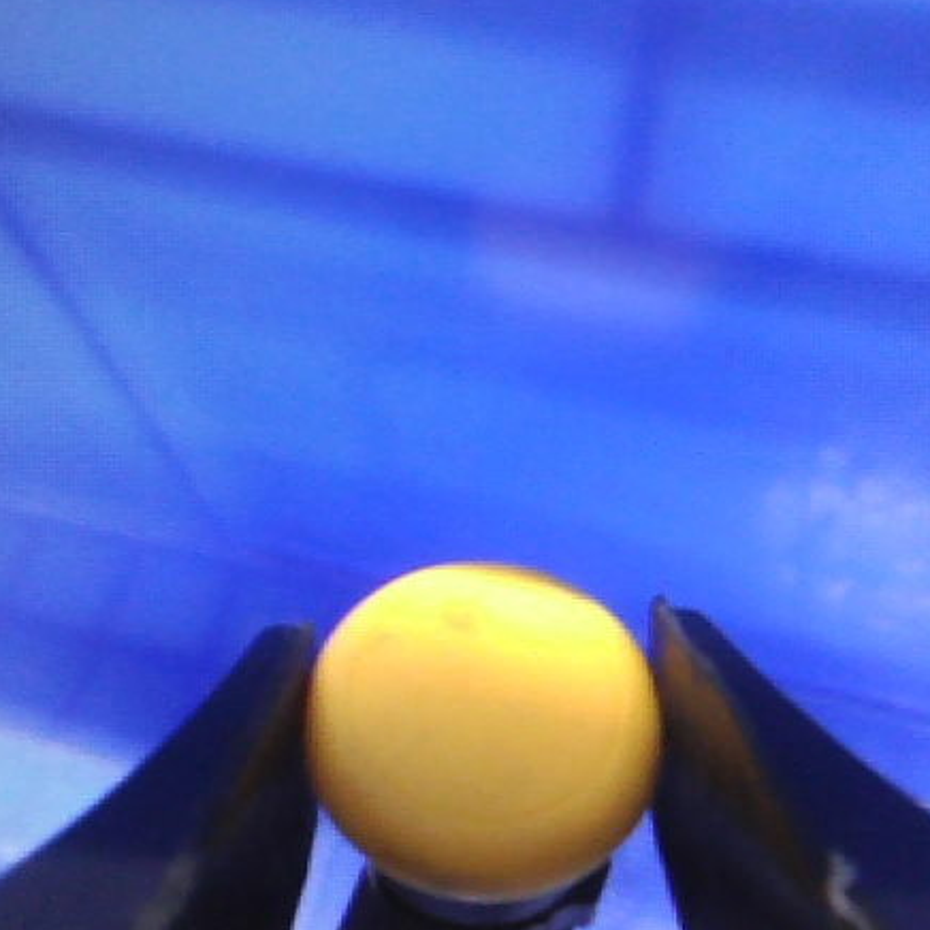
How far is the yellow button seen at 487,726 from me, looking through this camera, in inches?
3.4 in
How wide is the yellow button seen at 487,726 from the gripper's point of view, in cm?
3.1 cm
